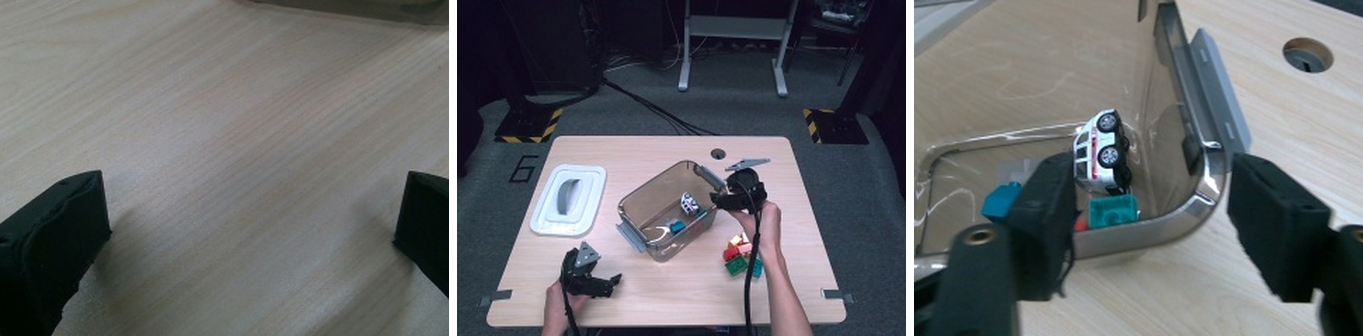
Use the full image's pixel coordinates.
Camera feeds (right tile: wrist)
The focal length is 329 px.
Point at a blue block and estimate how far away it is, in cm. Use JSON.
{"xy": [1000, 201], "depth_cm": 23.2}
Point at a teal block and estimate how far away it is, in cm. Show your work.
Pixel: (1115, 209)
Edges: (1089, 214), (1138, 207)
Size in the image = sqrt((1138 - 1089)^2 + (214 - 207)^2) = 49 px
True size: about 3.5 cm
Depth = focal length * true size / size in the image = 329 * 3.5 / 49 = 23.5 cm
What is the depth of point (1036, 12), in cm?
21.1
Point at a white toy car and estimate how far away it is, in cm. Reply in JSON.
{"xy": [1101, 150], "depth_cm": 23.5}
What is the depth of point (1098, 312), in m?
0.227
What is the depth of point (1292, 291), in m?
0.078
